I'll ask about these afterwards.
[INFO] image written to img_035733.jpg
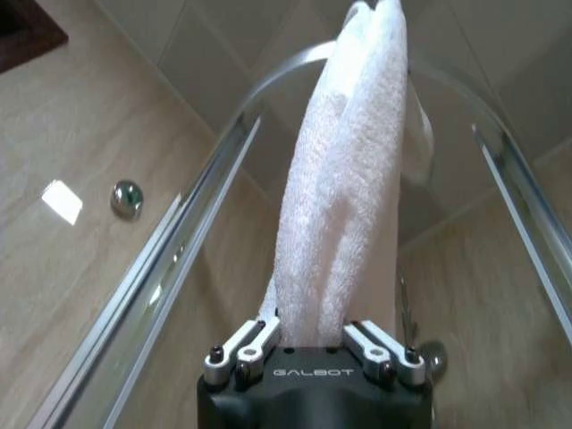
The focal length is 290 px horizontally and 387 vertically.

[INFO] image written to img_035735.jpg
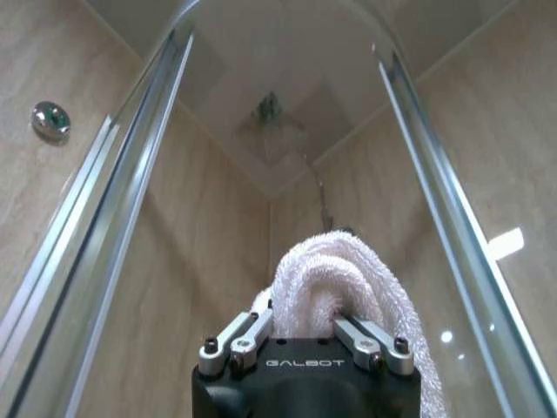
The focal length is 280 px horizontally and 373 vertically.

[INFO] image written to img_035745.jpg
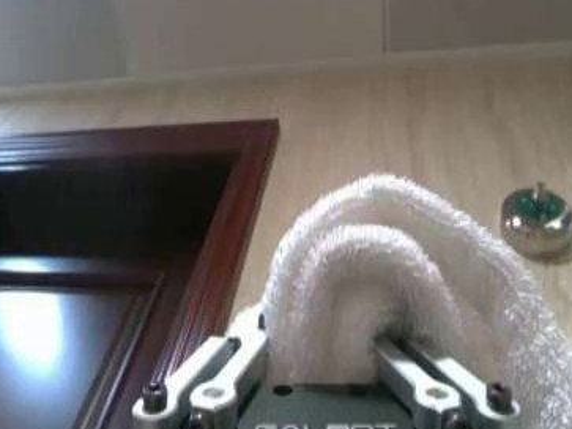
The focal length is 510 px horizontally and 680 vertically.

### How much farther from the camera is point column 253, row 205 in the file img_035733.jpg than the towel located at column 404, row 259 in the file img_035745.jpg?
116.6 centimetres

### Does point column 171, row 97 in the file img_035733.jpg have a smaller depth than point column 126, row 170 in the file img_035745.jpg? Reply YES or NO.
NO

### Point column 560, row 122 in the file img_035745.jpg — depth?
Around 90.4 centimetres

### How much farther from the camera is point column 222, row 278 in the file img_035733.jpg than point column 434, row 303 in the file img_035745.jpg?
90.3 centimetres

